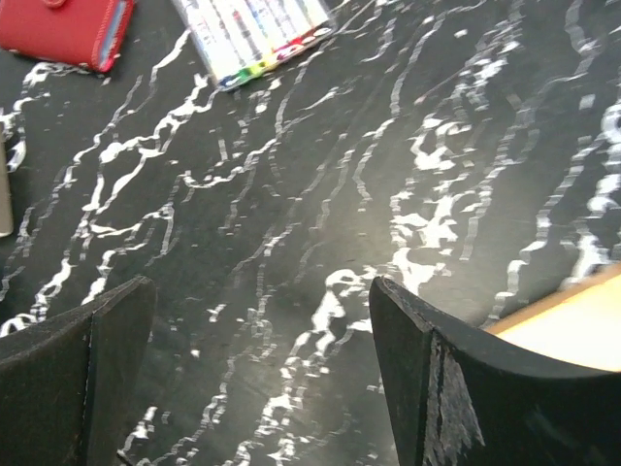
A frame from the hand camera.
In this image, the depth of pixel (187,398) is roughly 31 cm.
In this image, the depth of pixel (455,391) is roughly 8 cm.
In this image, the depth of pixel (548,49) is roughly 32 cm.
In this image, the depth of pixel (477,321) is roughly 30 cm.
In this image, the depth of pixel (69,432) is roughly 8 cm.
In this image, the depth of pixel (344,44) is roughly 33 cm.
